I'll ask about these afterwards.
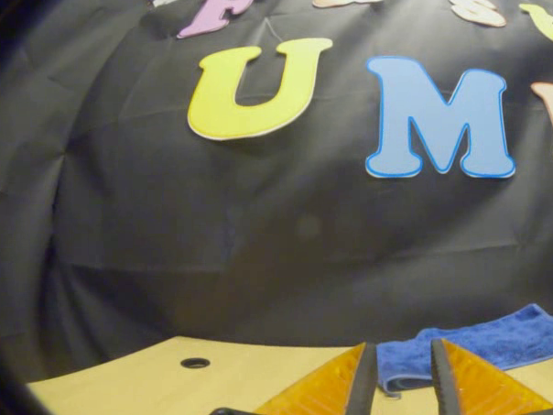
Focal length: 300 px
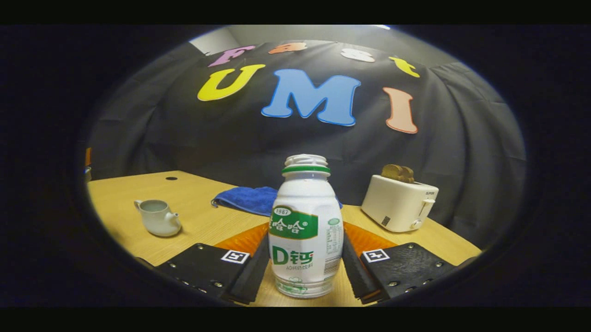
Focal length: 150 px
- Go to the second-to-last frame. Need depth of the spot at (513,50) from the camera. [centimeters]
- The camera is 51.7 centimetres from the spot at (513,50).
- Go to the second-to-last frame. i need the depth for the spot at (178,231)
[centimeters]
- 60.3 centimetres or so.
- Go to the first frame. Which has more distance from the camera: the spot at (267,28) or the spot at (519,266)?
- The spot at (267,28) is the farther one.
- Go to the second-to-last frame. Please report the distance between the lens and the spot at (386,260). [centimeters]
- The spot at (386,260) sits about 52.0 centimetres away.
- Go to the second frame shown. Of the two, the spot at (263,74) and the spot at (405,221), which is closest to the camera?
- The spot at (405,221) is the nearer one.
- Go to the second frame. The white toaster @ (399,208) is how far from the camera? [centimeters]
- Depth: 29.6 centimetres.
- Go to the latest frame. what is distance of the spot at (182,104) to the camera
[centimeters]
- Roughly 58.3 centimetres from the viewpoint.
